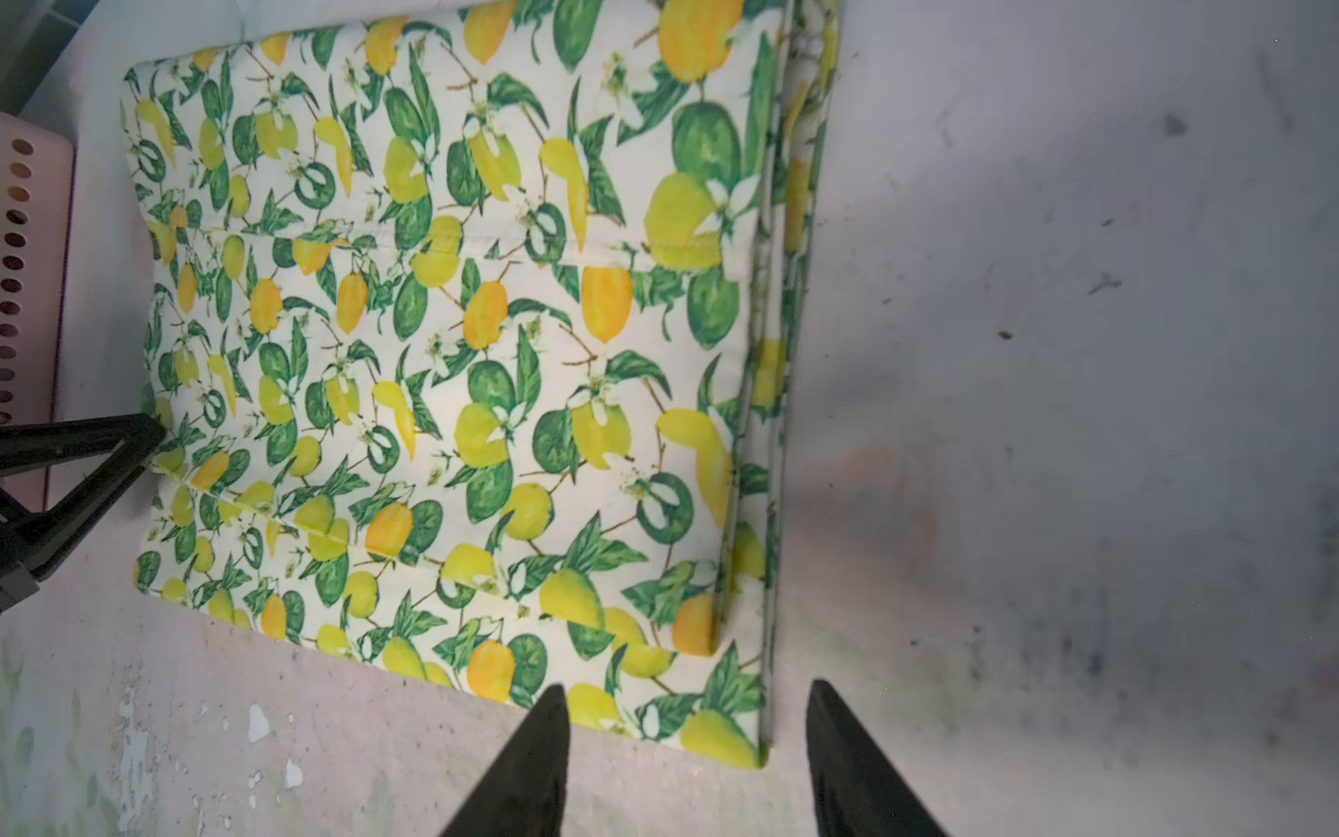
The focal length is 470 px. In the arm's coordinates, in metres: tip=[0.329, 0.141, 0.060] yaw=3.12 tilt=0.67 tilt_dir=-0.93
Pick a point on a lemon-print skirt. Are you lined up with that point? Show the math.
Lemon-print skirt: pixel (476, 216)
Spot straight below the gripper: (737, 641)
Error right in the image ≈ -0.088 m
Error up in the image ≈ 0.124 m
Image right, in the arm's axes = (cos(yaw), sin(yaw)) = (cos(3.12), sin(3.12)) = (-1.000, 0.022)
Image up, in the arm's axes = (-sin(yaw), cos(yaw)) = (-0.022, -1.000)
Move = error right × image right + error up × image up = -0.088 × (-1.000, 0.022) + 0.124 × (-0.022, -1.000) = (0.085, -0.126) m
Target = tip + move = (0.329, 0.141) + (0.085, -0.126) = (0.414, 0.015) m
Distance to move = √(0.085² + (-0.126)²) = 0.152 m
Lined up (within 0.02 m)? 0.152 ≥ 0.02, so no
